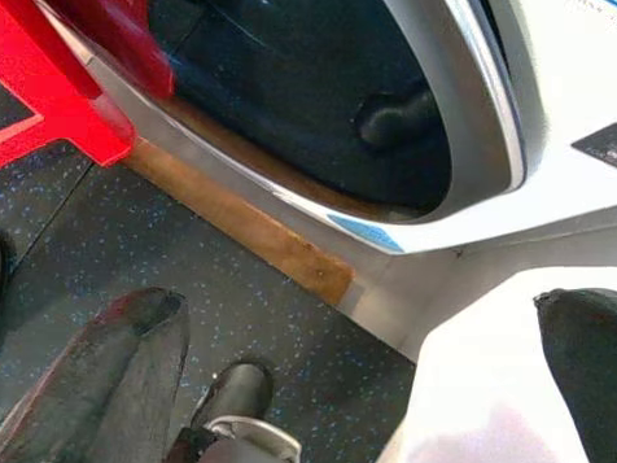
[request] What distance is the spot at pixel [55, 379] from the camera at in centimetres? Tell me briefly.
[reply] Estimated at 6.2 cm.
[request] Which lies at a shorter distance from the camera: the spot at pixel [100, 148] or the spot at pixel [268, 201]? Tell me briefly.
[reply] The spot at pixel [100, 148] sits closer.
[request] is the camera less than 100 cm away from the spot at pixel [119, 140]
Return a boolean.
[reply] true
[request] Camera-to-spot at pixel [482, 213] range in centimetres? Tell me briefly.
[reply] 38.7 cm from the camera.
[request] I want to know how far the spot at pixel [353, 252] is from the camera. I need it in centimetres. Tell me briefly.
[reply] The depth is 81.6 cm.
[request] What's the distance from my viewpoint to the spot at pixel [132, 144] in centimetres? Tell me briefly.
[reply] I'd estimate 65.3 cm.
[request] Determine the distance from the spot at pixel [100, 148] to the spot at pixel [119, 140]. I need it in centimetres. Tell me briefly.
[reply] I'd say 2.4 cm.
